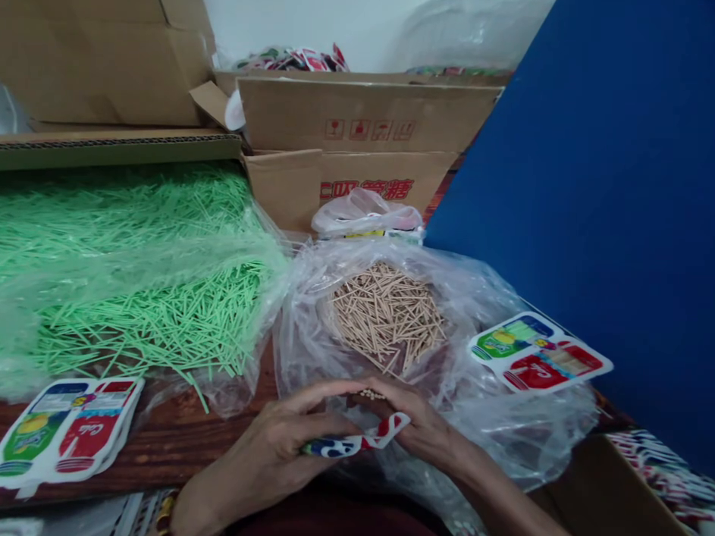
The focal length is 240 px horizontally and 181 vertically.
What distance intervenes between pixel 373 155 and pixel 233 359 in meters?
0.609

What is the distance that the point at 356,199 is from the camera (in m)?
0.605

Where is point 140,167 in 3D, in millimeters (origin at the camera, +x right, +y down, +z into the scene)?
(-403, -251, 383)

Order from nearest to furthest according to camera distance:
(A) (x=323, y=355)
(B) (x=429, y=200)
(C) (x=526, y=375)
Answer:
1. (A) (x=323, y=355)
2. (C) (x=526, y=375)
3. (B) (x=429, y=200)

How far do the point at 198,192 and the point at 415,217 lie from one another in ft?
1.469

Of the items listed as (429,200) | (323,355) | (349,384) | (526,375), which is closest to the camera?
(349,384)

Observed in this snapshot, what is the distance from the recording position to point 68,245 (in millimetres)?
318

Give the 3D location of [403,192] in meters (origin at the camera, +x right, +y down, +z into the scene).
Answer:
(0.118, -0.270, 0.668)

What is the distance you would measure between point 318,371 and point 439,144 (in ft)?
2.163

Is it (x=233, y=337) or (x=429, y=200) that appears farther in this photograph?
(x=429, y=200)

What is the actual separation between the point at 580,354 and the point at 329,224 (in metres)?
0.456

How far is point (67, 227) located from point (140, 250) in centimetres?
11.9

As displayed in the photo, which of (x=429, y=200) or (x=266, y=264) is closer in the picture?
(x=266, y=264)

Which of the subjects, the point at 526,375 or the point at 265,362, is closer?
the point at 265,362

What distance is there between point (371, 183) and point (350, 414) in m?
0.611

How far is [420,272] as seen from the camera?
21.30 inches

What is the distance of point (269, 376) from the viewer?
0.364 metres

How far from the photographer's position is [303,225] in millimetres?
542

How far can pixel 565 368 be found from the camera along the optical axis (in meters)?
0.399

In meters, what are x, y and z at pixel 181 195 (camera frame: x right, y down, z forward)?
(-0.333, -0.183, 0.404)

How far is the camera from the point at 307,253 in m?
0.433

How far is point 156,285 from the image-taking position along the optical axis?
1.242ft

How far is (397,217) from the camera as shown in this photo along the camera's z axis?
1.825ft
